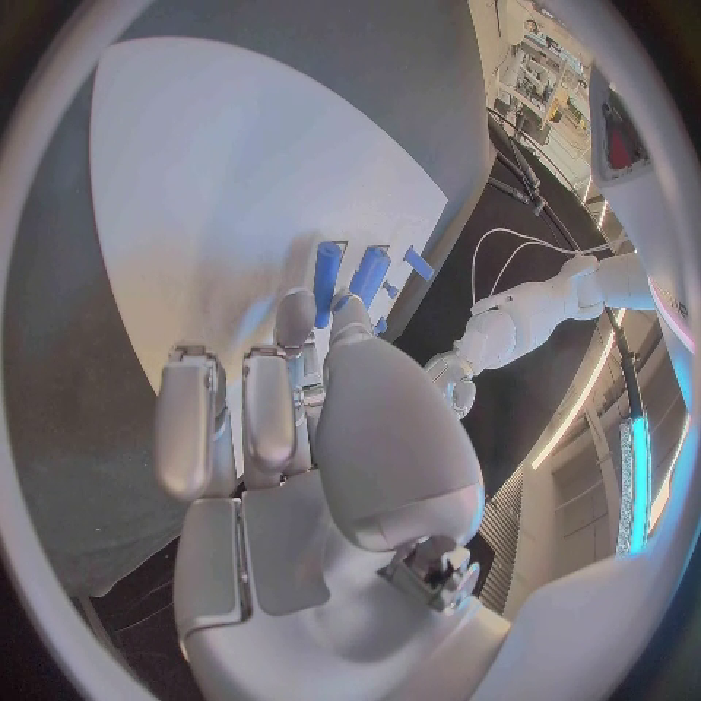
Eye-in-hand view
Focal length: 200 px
Point <396, 149> has a depth from the camera of 12 centimetres.
The range from the camera to point <192, 279> is 7 centimetres.
Comparing point <194, 304> with point <307, 256>, the nearer to the camera is point <194, 304>.
From the lens, point <243, 203> is about 7 centimetres away.
Measured point to point, point <341, 238> and point <380, 241> are 6 centimetres apart.
From where the picture was taken, point <380, 241> is about 19 centimetres away.
Measured point to point, point <243, 203> and point <194, 304> are 5 centimetres apart.
In camera coordinates, point <341, 238> has a depth of 14 centimetres.
